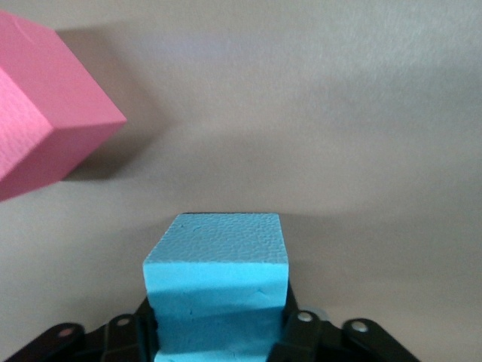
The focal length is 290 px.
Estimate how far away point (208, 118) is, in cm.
15.9
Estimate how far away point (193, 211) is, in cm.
17.3
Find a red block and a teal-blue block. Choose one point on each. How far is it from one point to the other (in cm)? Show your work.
Red block: pixel (57, 116), depth ~ 11.0 cm
Teal-blue block: pixel (216, 269), depth ~ 11.6 cm
Offset in the image plane ~ 8.5 cm
Depth offset = 11.6 - 11.0 = 0.6 cm
Total distance = sqrt(offset in the image plane**2 + depth offset**2) = sqrt(8.5**2 + 0.6**2) = 8.5 cm
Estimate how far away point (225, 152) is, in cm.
16.3
